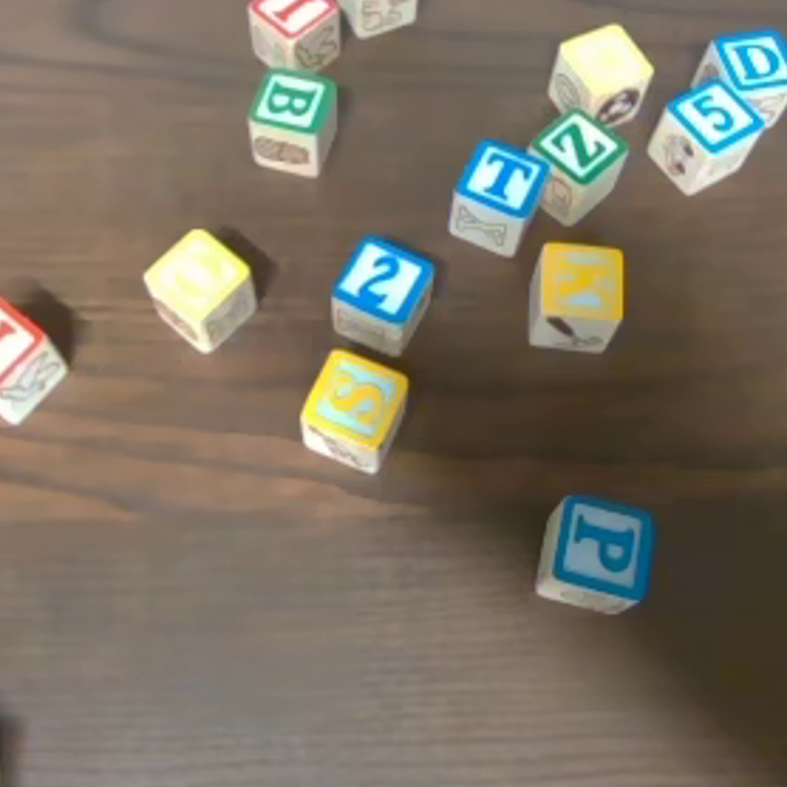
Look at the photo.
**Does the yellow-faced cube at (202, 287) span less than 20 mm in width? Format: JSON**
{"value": false}

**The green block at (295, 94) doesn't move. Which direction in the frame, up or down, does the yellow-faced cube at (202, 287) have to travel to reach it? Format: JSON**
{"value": "up"}

